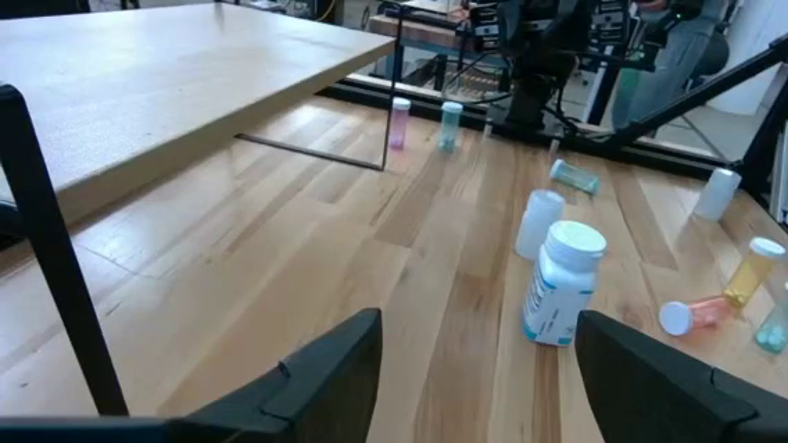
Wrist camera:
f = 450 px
How far must you still advance to be level with the white labelled jar? Report lengths in inches. Digits only.
Answer:
7.1
In which direction and by how much should the end effector translate sideways to align with the white labelled jar? Report lengths in inches. Digits only. Positive means right.
Answer:
2.6
